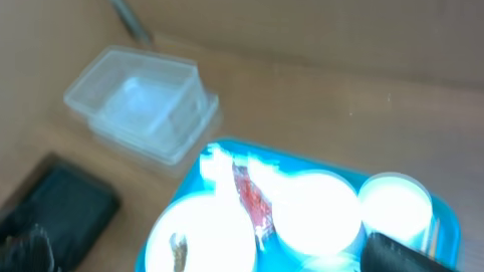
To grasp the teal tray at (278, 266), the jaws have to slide right.
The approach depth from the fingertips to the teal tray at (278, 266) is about 0.279 metres.
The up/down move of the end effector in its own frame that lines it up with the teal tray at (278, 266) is 0.312 metres down.
